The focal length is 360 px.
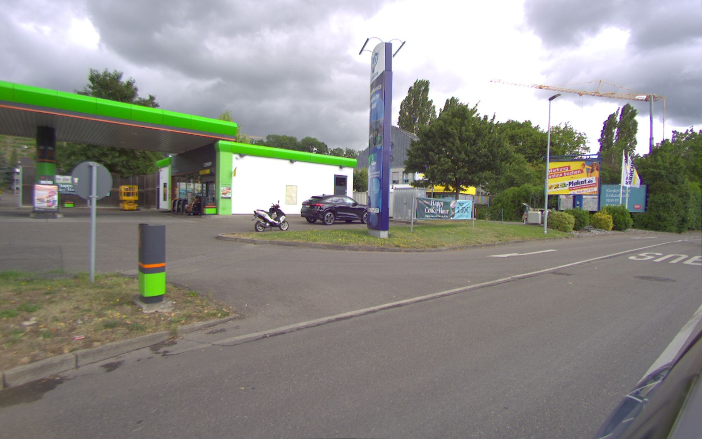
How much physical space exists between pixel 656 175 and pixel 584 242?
2557 cm

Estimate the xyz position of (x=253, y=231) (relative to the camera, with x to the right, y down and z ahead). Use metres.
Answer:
(-3.49, 0.56, 13.62)

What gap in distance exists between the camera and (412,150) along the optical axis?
24373 mm

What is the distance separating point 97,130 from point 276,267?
18.0 metres

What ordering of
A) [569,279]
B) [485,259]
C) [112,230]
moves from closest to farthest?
1. [569,279]
2. [485,259]
3. [112,230]

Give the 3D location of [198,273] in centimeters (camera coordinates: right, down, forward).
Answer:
(-299, 113, 735)

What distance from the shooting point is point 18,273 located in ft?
19.4

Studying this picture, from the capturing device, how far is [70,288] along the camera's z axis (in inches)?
204

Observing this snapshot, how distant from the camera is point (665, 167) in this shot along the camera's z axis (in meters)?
34.9

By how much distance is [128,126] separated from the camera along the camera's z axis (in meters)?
18.6

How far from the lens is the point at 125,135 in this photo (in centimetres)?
2142

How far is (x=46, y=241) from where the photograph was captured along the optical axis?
977 cm

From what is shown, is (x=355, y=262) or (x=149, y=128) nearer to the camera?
(x=355, y=262)

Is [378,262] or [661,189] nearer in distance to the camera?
[378,262]

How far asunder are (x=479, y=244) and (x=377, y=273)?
8350 millimetres

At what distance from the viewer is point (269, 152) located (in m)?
22.8

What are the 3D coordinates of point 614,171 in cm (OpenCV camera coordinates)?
(2831, -448, 3827)

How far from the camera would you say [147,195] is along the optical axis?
119 feet

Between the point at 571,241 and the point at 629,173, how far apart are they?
2053 cm

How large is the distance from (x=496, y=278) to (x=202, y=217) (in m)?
16.9

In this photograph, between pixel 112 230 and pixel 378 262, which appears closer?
pixel 378 262

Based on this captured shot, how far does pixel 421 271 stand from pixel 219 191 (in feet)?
50.4

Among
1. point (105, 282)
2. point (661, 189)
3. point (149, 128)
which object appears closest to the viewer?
point (105, 282)
